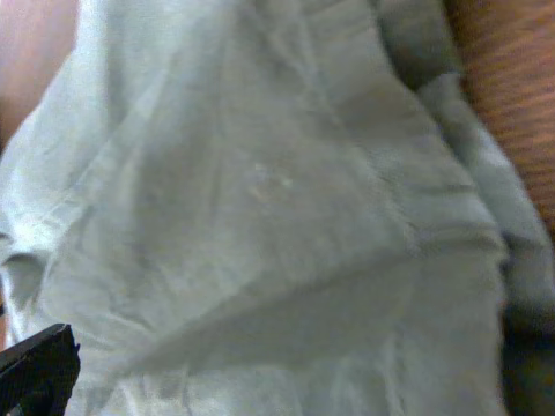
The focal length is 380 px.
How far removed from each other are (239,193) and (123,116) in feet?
0.31

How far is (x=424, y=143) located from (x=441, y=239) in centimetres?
2.4

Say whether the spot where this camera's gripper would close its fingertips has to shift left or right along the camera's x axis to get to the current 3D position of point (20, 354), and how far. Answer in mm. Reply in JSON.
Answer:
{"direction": "left", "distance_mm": 44}

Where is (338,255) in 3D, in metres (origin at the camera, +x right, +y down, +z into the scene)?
(0.018, 0.014, 0.113)

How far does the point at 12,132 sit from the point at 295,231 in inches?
19.76

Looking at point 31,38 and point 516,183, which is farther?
point 31,38

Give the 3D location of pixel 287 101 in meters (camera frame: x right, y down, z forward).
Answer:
(0.003, -0.035, 0.125)

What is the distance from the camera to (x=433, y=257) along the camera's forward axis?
3.74 inches

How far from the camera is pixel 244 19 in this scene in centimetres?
13.3

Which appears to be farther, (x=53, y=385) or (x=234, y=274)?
(x=234, y=274)

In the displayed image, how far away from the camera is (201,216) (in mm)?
157

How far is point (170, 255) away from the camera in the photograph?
17.0cm

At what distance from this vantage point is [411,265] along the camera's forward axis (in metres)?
0.10

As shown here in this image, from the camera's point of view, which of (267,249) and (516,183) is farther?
(267,249)

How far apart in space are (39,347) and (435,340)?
88 mm

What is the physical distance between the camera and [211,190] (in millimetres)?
152

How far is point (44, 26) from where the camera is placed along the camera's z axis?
0.32 meters

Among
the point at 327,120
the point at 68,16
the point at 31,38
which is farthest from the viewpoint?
the point at 31,38

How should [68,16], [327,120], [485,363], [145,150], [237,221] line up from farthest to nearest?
[68,16] > [145,150] > [237,221] > [327,120] > [485,363]

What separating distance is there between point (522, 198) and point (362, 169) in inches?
1.50

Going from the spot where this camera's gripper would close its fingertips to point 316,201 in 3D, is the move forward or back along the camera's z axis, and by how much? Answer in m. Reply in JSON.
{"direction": "forward", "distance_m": 0.024}

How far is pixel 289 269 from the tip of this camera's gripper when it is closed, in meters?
0.04

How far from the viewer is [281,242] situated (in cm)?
12.8

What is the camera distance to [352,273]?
0.362 feet

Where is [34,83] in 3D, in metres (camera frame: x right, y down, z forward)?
(-0.248, -0.127, 0.362)

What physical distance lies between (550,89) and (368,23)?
47 mm

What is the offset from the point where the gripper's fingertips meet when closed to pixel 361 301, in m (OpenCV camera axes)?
(0.030, -0.008, 0.012)
